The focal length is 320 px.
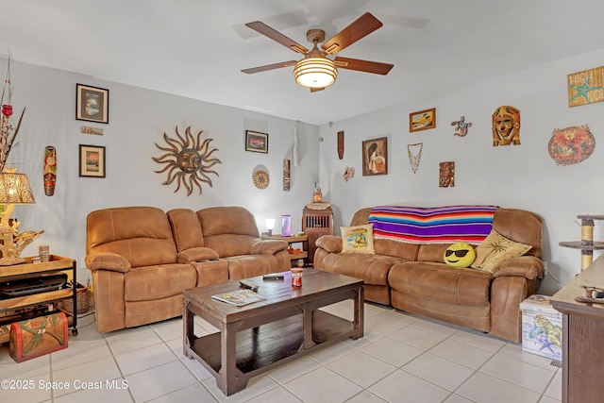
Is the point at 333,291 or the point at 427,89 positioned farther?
the point at 427,89

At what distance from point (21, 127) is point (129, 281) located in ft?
6.23

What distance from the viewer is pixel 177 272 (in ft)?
9.91

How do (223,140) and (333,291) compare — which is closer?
(333,291)

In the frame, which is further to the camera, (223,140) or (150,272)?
(223,140)

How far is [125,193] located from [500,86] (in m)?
4.33

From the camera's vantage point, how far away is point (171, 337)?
2680 mm

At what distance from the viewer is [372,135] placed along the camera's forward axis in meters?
4.82

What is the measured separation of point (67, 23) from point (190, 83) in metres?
1.32

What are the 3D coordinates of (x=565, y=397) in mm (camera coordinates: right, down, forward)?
(722, 537, 879)

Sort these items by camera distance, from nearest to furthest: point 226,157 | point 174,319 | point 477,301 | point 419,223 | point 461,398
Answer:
point 461,398
point 477,301
point 174,319
point 419,223
point 226,157

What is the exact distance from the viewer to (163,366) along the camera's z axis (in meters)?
2.19

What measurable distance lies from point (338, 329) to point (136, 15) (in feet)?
9.14

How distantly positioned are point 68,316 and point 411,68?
3.92 metres

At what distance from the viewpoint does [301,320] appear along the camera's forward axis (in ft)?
8.83

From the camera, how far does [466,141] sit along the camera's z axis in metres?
3.77

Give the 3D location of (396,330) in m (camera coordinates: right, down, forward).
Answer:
(0.82, 1.12, 2.79)

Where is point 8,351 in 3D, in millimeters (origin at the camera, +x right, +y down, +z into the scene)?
(-2197, 1121, 2402)

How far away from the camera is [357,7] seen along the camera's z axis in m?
2.21

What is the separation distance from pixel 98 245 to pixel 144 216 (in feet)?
1.72

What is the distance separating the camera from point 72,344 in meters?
2.52

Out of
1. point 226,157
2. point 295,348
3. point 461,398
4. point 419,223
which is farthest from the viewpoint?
point 226,157

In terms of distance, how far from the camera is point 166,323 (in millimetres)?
2998
